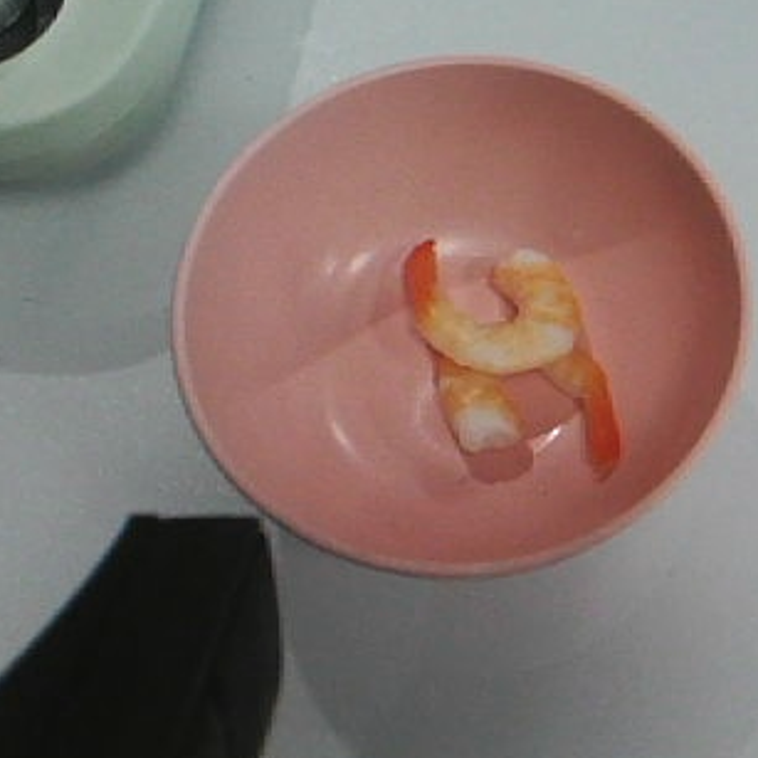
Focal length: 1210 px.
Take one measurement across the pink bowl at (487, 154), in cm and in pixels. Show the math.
Actual size: about 13.2 cm
Edge pixels: (174, 316), (746, 316)
Size in the image = 746 - 174 = 572 px
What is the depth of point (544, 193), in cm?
33.6
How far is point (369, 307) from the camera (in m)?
0.331
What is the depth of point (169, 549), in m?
0.103
